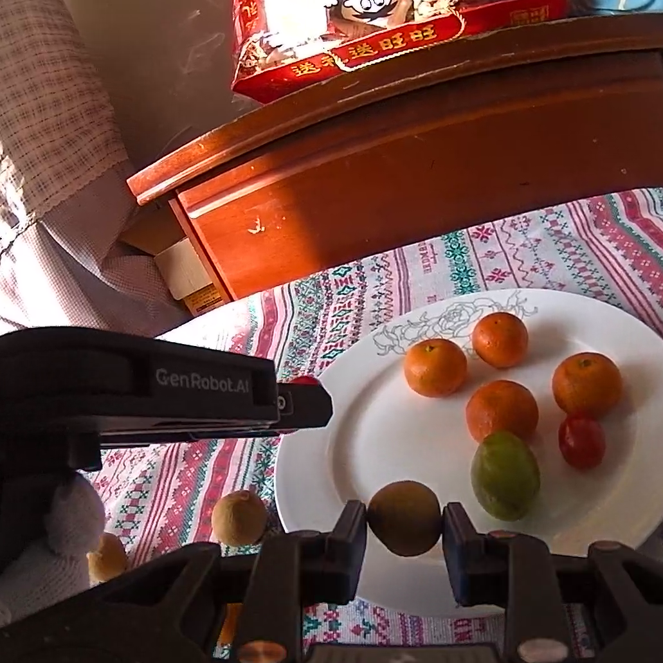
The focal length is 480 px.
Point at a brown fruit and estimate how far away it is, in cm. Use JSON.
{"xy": [405, 526], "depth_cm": 13.7}
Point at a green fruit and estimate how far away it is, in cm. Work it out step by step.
Position in the image: (505, 476)
Edge pixels: (486, 512), (523, 441)
Size in the image = √((523 - 486)² + (512 - 441)²) = 80 px
True size ≈ 3.1 cm
Depth = focal length · true size / size in the image = 480 · 3.1 / 80 = 18.6 cm
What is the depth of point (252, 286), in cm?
43.2
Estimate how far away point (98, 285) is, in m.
0.52
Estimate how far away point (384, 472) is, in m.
0.23
